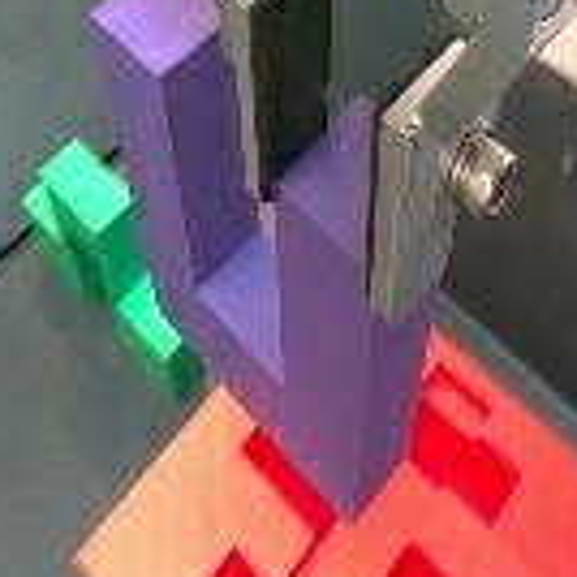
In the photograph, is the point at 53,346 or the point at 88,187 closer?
the point at 88,187

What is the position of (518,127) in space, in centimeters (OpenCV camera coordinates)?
(14.1, -7.4, 41.2)

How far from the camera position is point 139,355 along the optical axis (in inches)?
18.98

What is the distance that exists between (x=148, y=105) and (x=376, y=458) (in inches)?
3.98

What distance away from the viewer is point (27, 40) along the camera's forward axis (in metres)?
0.550

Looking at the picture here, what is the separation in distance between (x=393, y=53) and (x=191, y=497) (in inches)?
10.09

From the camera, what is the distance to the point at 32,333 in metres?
0.502

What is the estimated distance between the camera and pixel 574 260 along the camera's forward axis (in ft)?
1.385

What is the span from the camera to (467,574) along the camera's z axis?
35.7 centimetres

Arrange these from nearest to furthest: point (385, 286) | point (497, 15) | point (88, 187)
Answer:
point (497, 15)
point (385, 286)
point (88, 187)

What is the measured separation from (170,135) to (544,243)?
0.315 metres

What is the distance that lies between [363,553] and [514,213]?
0.193 m

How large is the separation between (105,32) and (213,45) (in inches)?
1.15

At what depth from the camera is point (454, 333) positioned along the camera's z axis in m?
0.497

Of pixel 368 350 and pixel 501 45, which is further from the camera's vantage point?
pixel 368 350

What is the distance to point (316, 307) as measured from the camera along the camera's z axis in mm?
168

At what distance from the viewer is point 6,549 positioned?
0.425 m

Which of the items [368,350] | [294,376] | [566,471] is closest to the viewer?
[368,350]

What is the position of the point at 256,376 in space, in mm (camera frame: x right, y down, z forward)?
(-11, 22, 222)

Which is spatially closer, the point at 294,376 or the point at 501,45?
the point at 501,45

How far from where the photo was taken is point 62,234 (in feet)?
1.562

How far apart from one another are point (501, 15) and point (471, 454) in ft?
1.131

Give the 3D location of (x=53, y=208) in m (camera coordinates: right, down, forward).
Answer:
(-0.157, -0.040, 0.459)
